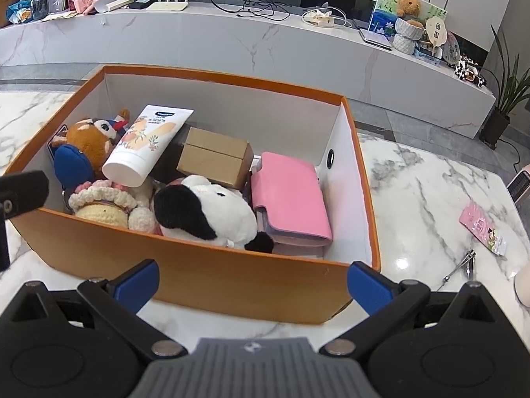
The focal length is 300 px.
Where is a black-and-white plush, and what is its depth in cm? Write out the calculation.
Position in the image: (204, 210)
Endpoints: (152, 201), (256, 219)
Apparent span = √((256 - 152)² + (219 - 201)²) = 106 px
Actual span ≈ 8.3 cm
Depth = focal length · actual span / apparent span = 300 · 8.3 / 106 = 23.5 cm
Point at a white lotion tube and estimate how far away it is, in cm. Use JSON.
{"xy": [148, 143], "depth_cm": 24.7}
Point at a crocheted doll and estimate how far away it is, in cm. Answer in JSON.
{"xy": [102, 202], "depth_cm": 22.4}
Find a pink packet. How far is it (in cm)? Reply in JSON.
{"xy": [483, 229], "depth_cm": 35.3}
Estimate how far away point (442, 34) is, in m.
1.133
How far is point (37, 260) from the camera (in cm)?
25.1
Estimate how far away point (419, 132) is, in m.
1.282
